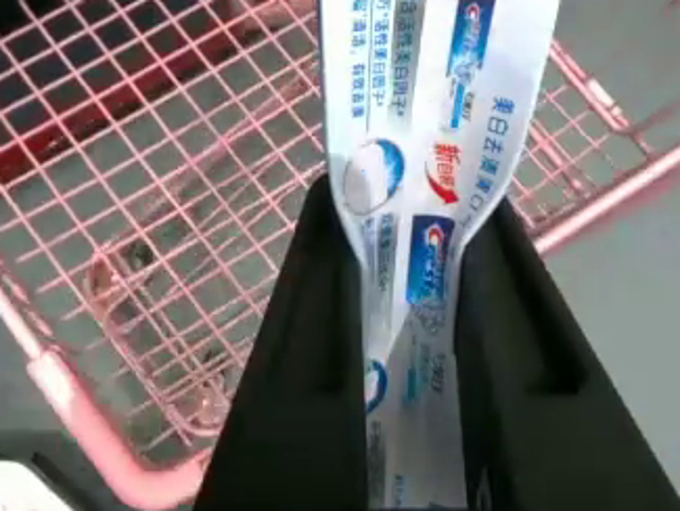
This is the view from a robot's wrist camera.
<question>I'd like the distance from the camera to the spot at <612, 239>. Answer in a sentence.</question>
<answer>I'd estimate 1085 mm.</answer>
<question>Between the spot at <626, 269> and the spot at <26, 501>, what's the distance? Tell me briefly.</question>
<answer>Roughly 885 mm.</answer>
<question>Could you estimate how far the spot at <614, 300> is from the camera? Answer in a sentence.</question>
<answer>I'd estimate 1075 mm.</answer>
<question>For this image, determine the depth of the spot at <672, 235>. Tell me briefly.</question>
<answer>1111 mm.</answer>
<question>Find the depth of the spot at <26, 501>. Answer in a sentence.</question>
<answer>The depth is 727 mm.</answer>
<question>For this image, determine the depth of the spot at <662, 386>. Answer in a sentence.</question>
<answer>The camera is 1068 mm from the spot at <662, 386>.</answer>
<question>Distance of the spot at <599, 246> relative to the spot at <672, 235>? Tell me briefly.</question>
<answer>Around 137 mm.</answer>
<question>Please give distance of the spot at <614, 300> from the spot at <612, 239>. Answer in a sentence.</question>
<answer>The distance is about 95 mm.</answer>
